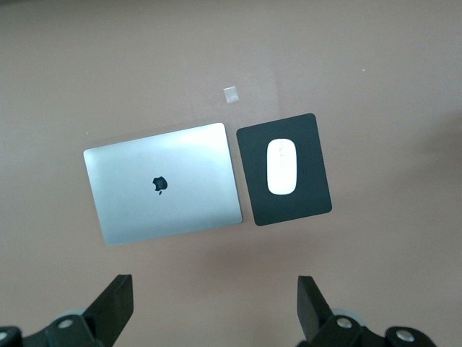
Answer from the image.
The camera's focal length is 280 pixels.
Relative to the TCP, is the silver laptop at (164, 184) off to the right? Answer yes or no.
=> No
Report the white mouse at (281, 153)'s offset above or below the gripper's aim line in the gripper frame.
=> 7.3 cm up
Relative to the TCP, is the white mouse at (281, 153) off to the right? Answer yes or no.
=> Yes
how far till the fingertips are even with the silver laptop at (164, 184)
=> Roughly 41.7 cm
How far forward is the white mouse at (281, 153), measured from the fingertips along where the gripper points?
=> Roughly 41.1 cm
